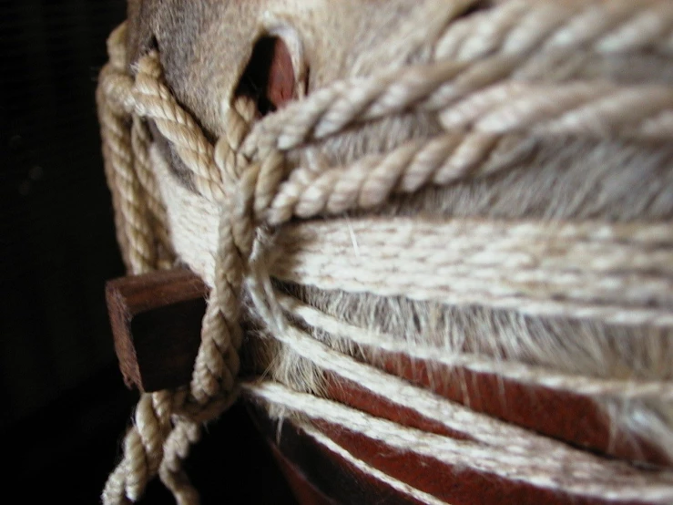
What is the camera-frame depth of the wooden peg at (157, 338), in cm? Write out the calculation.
Opposite edges: (154, 271), (154, 391)
True size parallel to the image plane ≈ 2.5 cm
Size in pixels = 391 - 271 = 120 px
Focal length ≈ 600 px
Depth = focal length * true size / size in pixels = 600 * 2.5 / 120 = 12.5 cm
